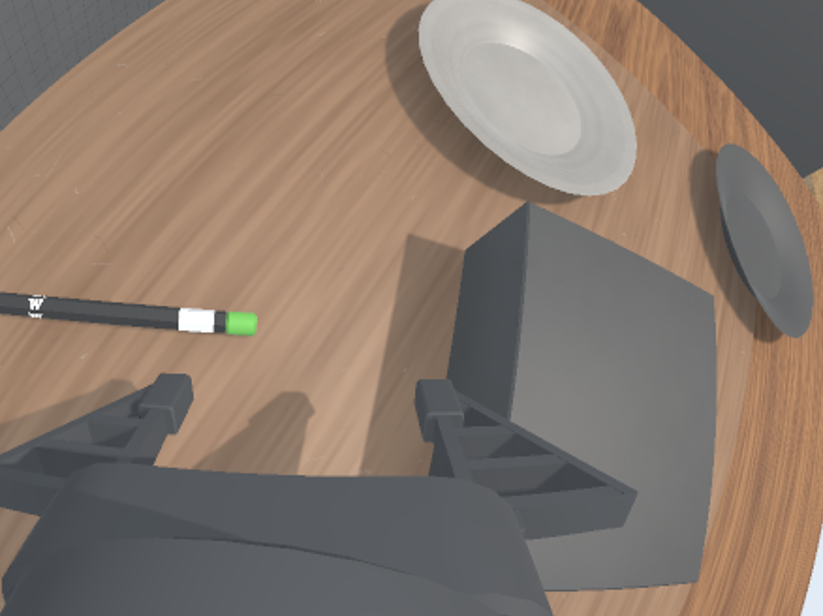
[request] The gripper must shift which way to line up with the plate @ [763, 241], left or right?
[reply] right
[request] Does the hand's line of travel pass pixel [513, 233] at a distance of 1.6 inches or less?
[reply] No.
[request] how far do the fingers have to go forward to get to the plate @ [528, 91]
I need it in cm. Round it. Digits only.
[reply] 15
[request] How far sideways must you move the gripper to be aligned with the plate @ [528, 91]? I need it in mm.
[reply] right by 114
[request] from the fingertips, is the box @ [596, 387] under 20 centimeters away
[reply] Yes.
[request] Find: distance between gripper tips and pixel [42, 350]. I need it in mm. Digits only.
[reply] 95
